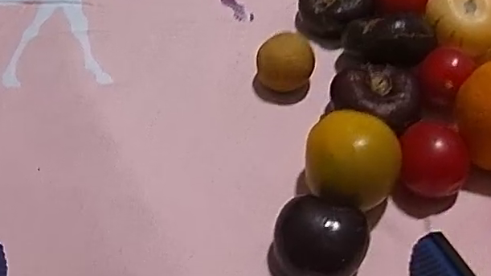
Starting at the middle of the photo, does the path to the yellow-green fruit seen at x=354, y=150 head towards or away from the left border?
A. towards
B. away from
Answer: B.
In a NumPy image array indexed as img[row, col] with row 0 at the top, is the row index of the small yellow fruit seen at x=287, y=59 smaller than that of the yellow-green fruit seen at x=354, y=150?
A. yes
B. no
Answer: A.
Cutting away the image from the bottom up, is the yellow-green fruit seen at x=354, y=150 gone before the small yellow fruit seen at x=287, y=59?
A. no
B. yes
Answer: B.
